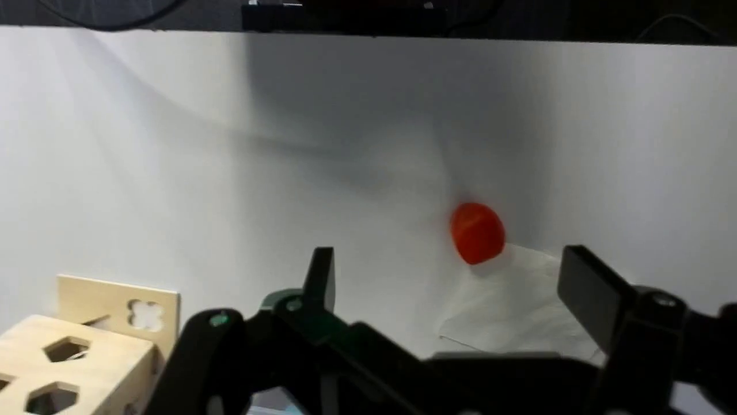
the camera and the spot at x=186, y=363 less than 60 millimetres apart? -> no
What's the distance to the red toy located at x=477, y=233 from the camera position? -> 398 millimetres
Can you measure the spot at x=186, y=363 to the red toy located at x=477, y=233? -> 337 millimetres
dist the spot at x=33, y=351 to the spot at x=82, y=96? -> 262 millimetres
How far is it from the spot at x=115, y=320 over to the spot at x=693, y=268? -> 632 millimetres
